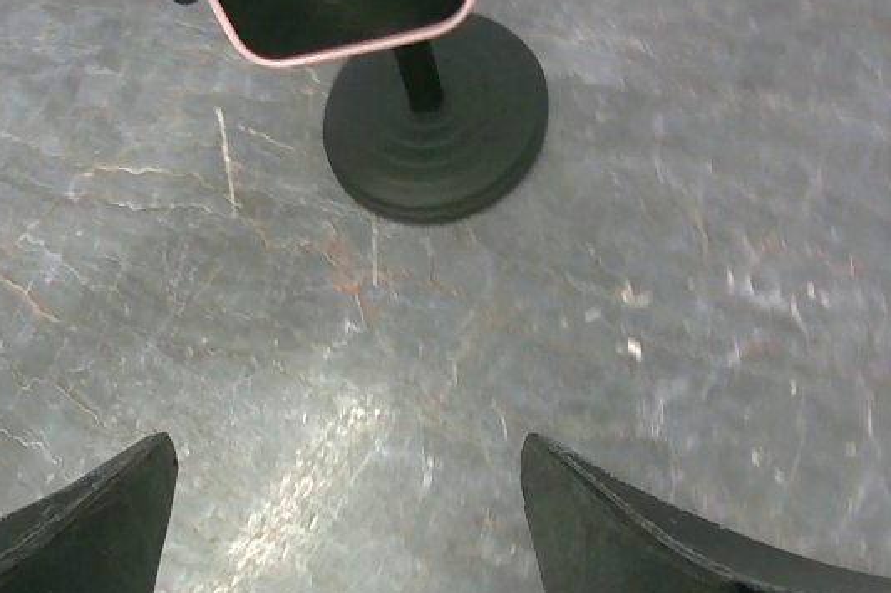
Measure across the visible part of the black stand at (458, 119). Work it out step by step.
Physical span ≈ 11.0 cm
Edge pixels: (330, 165), (546, 89)
Apparent span = sqrt((546 - 330)^2 + (165 - 89)^2) = 229 px
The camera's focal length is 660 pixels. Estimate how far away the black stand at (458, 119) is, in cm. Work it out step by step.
Depth = focal length * physical span / apparent span = 660 * 11.0 / 229 = 31.7 cm
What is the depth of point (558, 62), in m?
0.322
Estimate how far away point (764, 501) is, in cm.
26.0
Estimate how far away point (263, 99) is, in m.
0.361
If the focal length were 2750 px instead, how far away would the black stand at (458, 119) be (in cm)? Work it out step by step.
Depth = focal length * physical span / apparent span = 2750 * 11.0 / 229 = 132.1 cm
